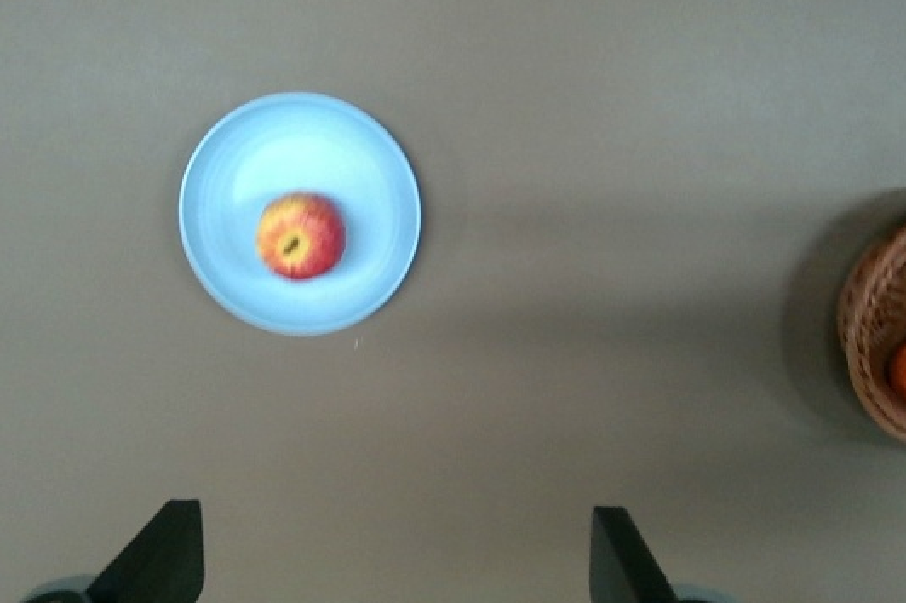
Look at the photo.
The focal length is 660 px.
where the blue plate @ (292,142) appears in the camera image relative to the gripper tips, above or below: above
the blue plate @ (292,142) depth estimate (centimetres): 55.1
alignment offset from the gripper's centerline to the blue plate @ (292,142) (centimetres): left by 11.4 / up by 15.5
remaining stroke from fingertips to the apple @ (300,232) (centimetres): 36.0
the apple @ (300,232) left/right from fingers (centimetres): left by 9.9
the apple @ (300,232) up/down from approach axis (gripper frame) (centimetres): up by 8.0
